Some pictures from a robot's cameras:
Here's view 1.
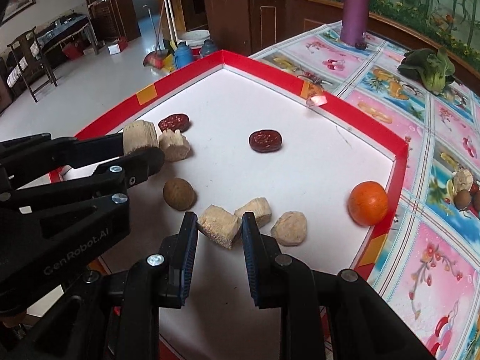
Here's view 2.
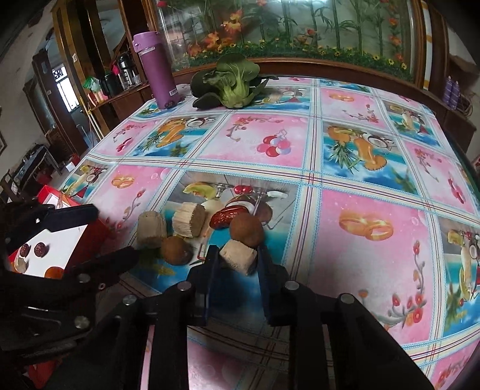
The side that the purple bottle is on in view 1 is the right.
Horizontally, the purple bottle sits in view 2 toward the left.
